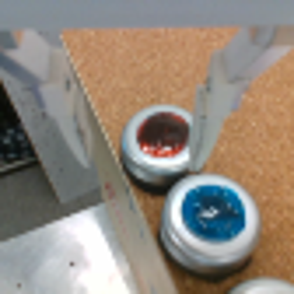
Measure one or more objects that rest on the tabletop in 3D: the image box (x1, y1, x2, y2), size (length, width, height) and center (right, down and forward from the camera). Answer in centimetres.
- blue silver round container: [161, 175, 259, 276]; [6.4, 6.1, 4.4]; [4.4, 5.7, 25.8] cm

